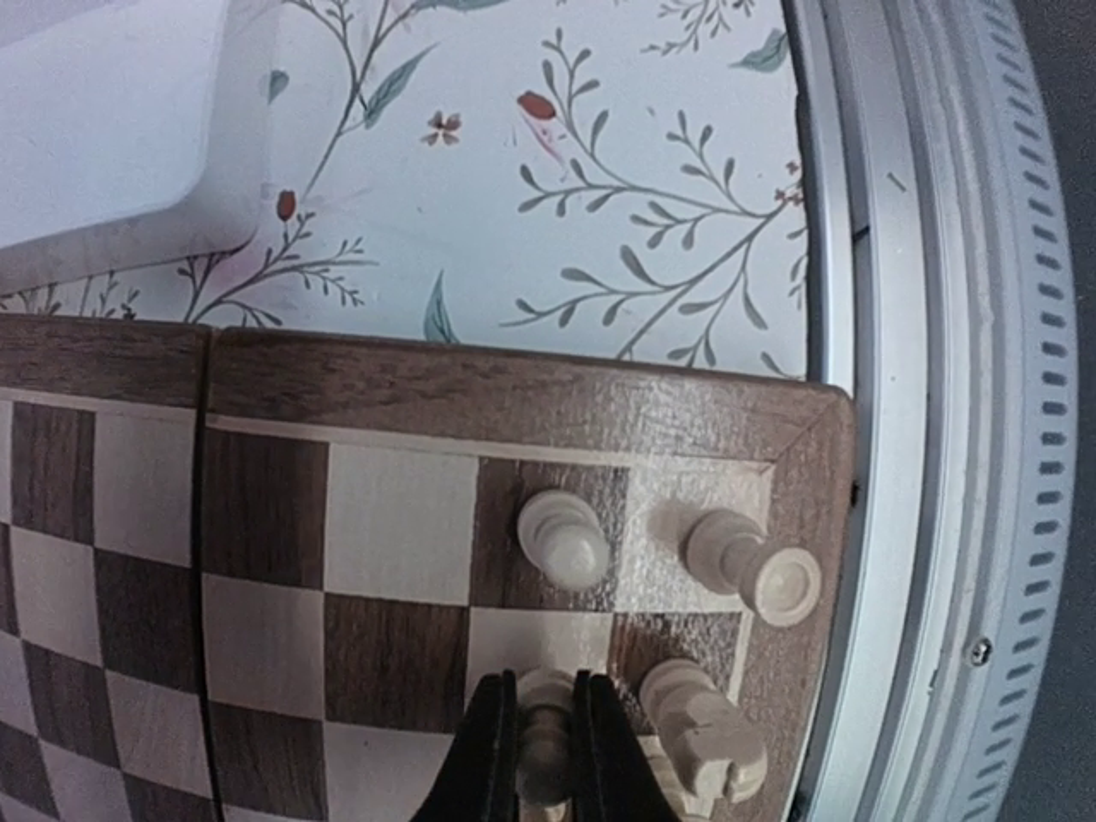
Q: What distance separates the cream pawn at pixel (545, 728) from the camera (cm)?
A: 8.9
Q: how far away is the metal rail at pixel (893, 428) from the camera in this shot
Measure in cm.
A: 14.8
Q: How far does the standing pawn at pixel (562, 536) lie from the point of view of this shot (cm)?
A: 10.3
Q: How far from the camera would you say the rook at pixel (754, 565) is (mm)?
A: 89
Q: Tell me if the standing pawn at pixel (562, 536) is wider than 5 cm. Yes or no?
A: No.
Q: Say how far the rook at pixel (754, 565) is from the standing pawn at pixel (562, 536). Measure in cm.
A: 3.4
